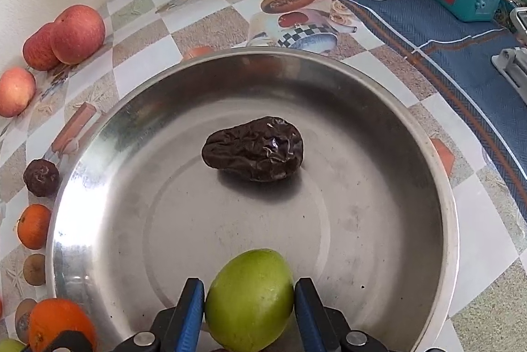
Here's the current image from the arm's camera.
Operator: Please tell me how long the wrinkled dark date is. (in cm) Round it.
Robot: 5
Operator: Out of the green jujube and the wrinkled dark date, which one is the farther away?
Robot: wrinkled dark date
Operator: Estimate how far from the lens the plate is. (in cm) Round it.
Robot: 13
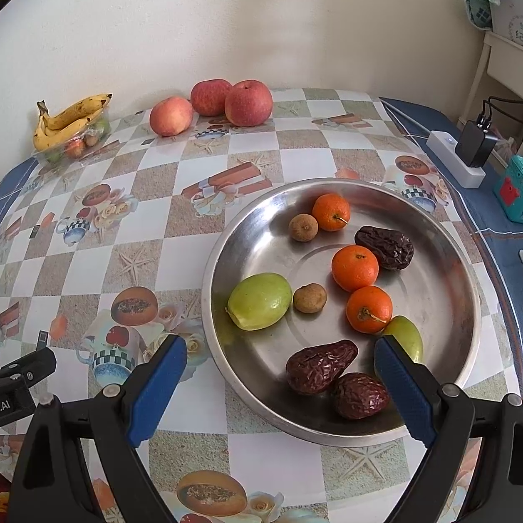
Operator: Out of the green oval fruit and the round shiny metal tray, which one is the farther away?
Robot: round shiny metal tray
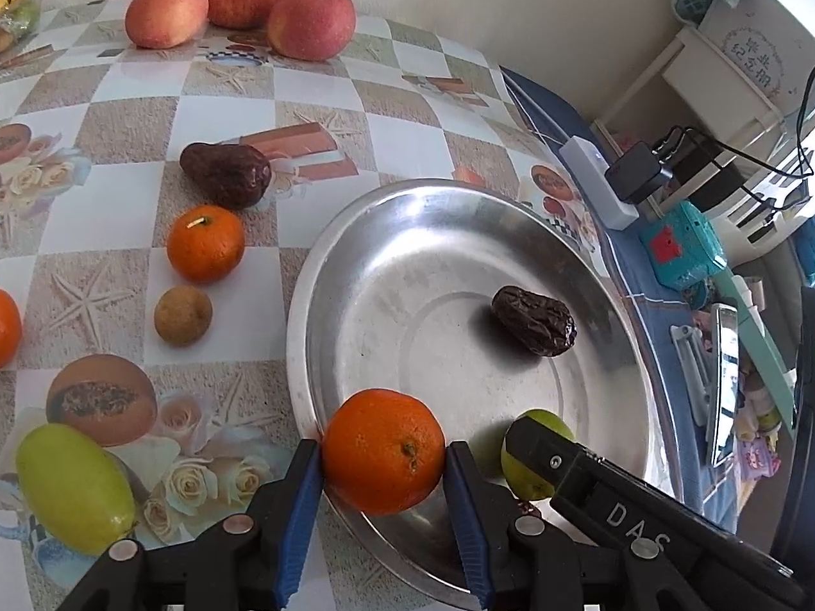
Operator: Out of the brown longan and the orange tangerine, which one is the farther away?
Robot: brown longan
